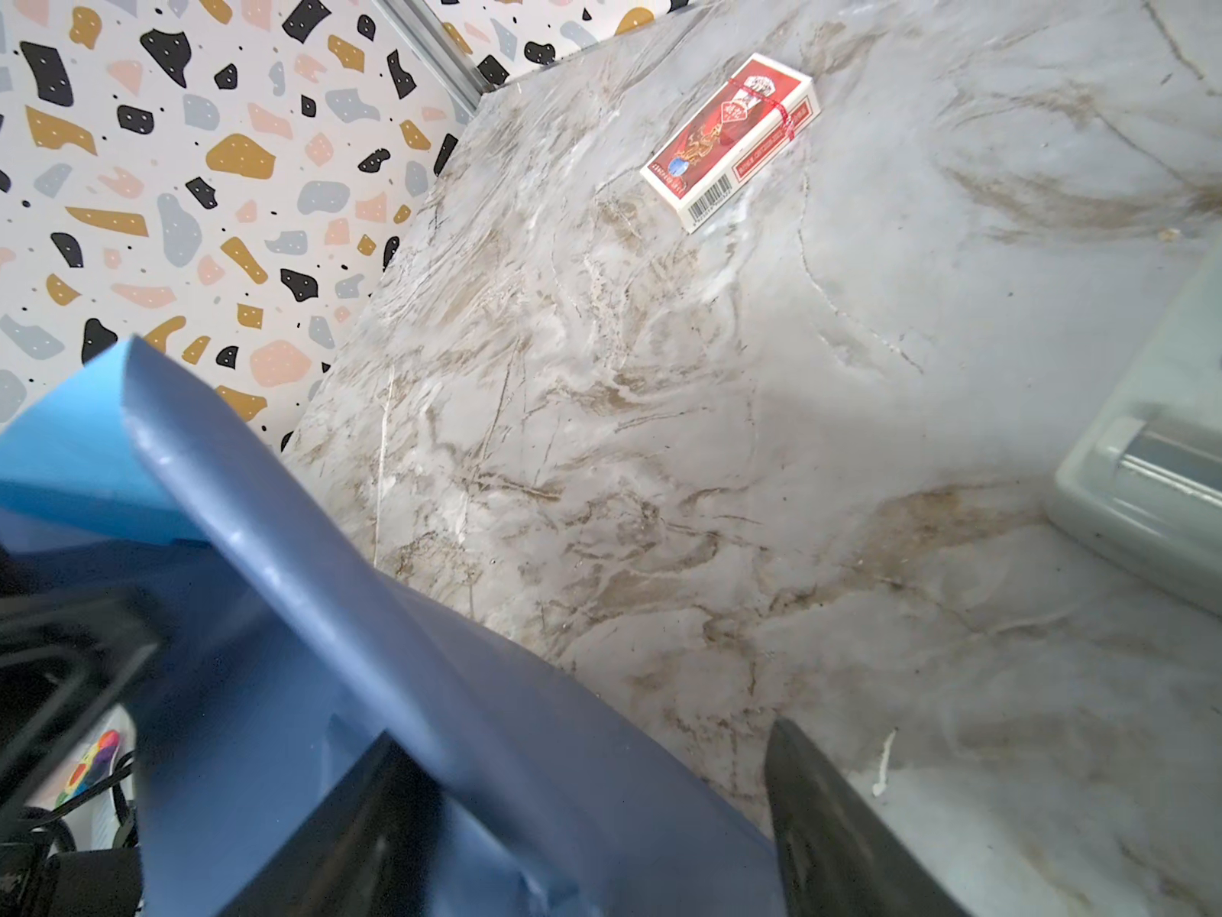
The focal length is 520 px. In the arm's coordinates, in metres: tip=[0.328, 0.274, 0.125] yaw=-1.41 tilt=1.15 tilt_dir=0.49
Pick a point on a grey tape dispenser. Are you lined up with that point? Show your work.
Grey tape dispenser: at (1203, 476)
Spot straight below the gripper: (586, 747)
Offset right in the image ≈ 0.116 m
Offset up in the image ≈ 0.046 m
Image right, in the arm's axes = (cos(yaw), sin(yaw)) = (cos(-1.41), sin(-1.41)) = (0.160, -0.987)
Image up, in the arm's axes = (-sin(yaw), cos(yaw)) = (0.987, 0.160)
Move = offset right × image right + offset up × image up = 0.116 × (0.160, -0.987) + 0.046 × (0.987, 0.160) = (0.064, -0.107) m
Goal = tip + move = (0.328, 0.274) + (0.064, -0.107) = (0.392, 0.167) m
Distance to move = √(0.064² + (-0.107)²) = 0.125 m
Lined up (within 0.02 m)? 0.125 ≥ 0.02, so no
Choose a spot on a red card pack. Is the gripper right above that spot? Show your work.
Red card pack: at (731, 138)
Spot straight below the gripper: (586, 747)
Offset right in the image ≈ 0.042 m
Offset up in the image ≈ 0.283 m
Image right, in the arm's axes = (cos(yaw), sin(yaw)) = (cos(-1.41), sin(-1.41)) = (0.160, -0.987)
Image up, in the arm's axes = (-sin(yaw), cos(yaw)) = (0.987, 0.160)
Move = offset right × image right + offset up × image up = 0.042 × (0.160, -0.987) + 0.283 × (0.987, 0.160) = (0.286, 0.004) m
Goal = tip + move = (0.328, 0.274) + (0.286, 0.004) = (0.614, 0.278) m
Distance to move = √(0.286² + 0.004²) = 0.286 m
Lined up (within 0.02 m)? 0.286 ≥ 0.02, so no
